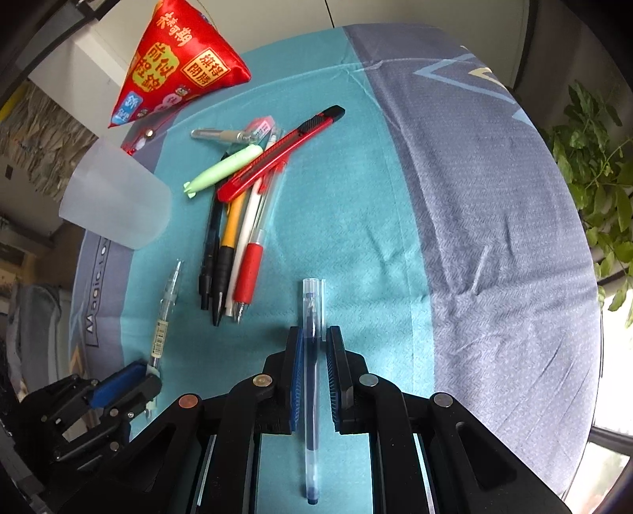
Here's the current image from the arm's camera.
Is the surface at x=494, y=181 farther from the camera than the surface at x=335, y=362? Yes.
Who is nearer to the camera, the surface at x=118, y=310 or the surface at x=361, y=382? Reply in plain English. Between the surface at x=118, y=310 and the surface at x=361, y=382, the one closer to the camera is the surface at x=361, y=382.
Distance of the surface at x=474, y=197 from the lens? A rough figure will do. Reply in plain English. The camera is separated from the surface at x=474, y=197 by 13 cm.
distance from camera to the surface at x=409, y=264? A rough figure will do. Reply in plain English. The camera is separated from the surface at x=409, y=264 by 13 cm.
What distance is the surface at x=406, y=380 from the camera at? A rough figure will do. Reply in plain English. The range from the camera to the surface at x=406, y=380 is 11 cm.
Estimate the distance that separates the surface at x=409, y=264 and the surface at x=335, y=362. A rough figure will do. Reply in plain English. The surface at x=335, y=362 lies at a distance from the surface at x=409, y=264 of about 7 cm.
